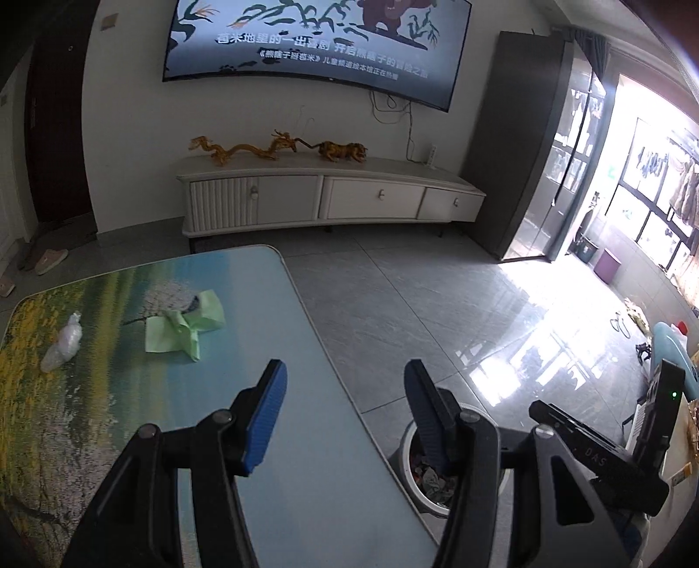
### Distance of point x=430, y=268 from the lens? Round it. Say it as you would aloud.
one hundred forty centimetres

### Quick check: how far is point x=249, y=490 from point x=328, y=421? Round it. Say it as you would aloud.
eleven centimetres

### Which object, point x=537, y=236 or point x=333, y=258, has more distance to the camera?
point x=537, y=236

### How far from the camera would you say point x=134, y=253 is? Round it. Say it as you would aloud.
one hundred three centimetres

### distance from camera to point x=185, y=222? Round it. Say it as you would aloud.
one hundred centimetres

